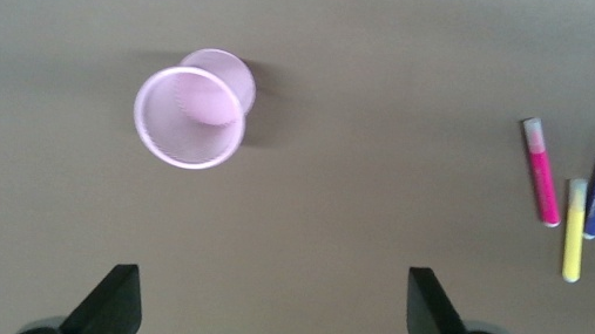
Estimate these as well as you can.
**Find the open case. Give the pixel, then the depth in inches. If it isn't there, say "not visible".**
not visible

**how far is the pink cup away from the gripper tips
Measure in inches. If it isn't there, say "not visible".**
13

